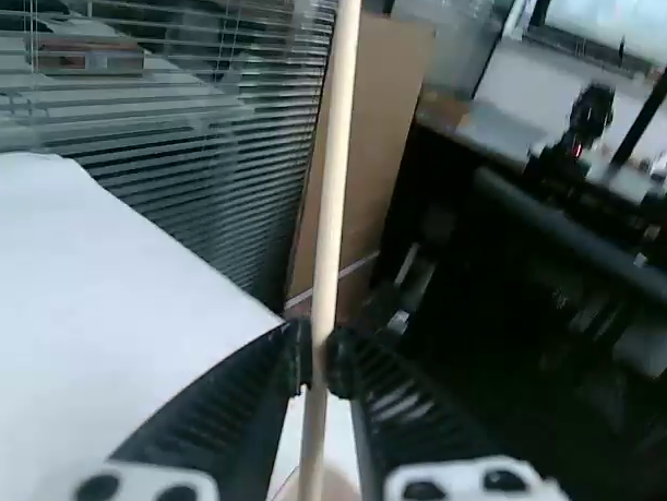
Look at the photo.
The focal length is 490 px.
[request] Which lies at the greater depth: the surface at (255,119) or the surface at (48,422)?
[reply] the surface at (255,119)
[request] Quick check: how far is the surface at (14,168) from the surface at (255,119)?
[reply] 50.9 cm
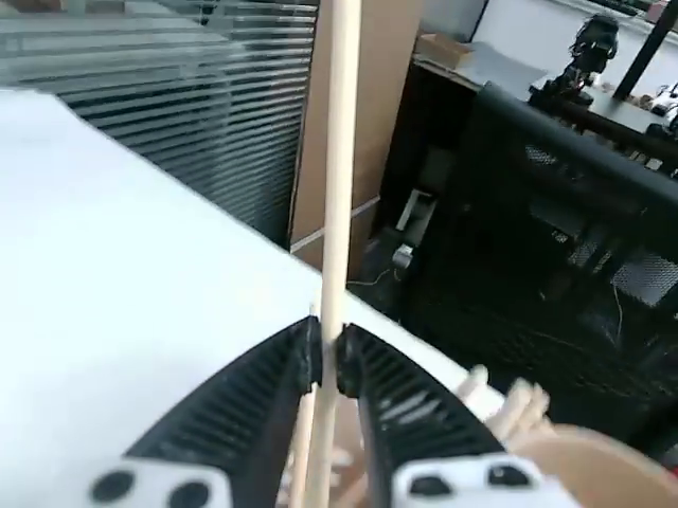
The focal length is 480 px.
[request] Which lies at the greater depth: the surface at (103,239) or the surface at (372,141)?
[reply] the surface at (372,141)
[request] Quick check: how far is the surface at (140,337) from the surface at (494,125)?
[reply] 37.0 cm
